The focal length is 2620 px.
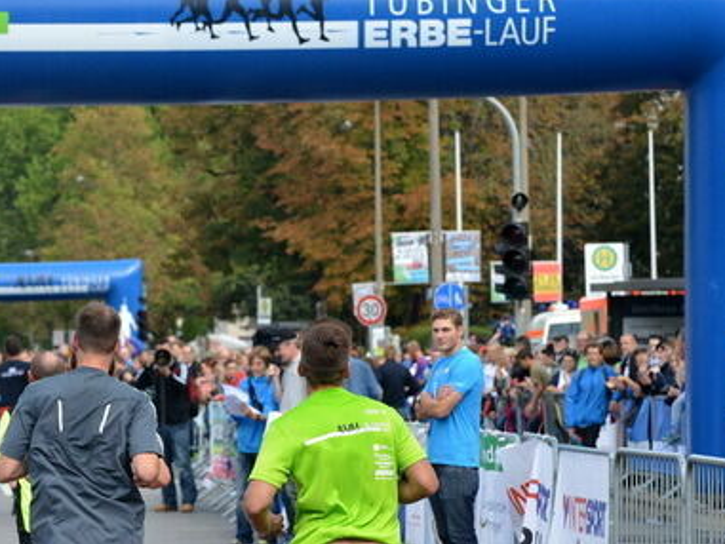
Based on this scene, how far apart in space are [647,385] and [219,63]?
1007 centimetres

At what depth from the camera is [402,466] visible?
8716 millimetres

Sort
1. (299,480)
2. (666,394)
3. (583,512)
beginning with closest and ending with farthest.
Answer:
(299,480) < (583,512) < (666,394)

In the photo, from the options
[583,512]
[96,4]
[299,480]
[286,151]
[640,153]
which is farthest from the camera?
[640,153]

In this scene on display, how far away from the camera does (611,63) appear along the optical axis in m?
21.0

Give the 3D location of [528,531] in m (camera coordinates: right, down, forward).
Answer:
(0.93, 1.46, 14.74)

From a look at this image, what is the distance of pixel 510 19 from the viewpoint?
2064 centimetres

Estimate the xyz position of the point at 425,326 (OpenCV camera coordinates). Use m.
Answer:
(1.57, 1.36, 66.07)

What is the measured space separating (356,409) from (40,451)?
1.77 m

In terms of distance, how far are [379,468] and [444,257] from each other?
4053cm

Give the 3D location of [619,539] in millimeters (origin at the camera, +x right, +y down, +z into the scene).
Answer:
(1266, 1321, 13011)

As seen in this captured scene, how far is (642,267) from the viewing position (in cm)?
7943

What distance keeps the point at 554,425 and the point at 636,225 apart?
1866 inches

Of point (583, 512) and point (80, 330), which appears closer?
point (80, 330)

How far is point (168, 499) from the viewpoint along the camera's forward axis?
29025mm

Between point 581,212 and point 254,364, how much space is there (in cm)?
4957

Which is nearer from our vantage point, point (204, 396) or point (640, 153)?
point (204, 396)

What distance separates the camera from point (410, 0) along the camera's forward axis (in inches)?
812

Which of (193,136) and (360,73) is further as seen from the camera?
(193,136)

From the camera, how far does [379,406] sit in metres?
8.76

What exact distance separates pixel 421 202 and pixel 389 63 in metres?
41.7

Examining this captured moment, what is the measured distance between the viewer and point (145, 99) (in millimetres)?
21033

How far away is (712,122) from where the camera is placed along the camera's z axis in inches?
836
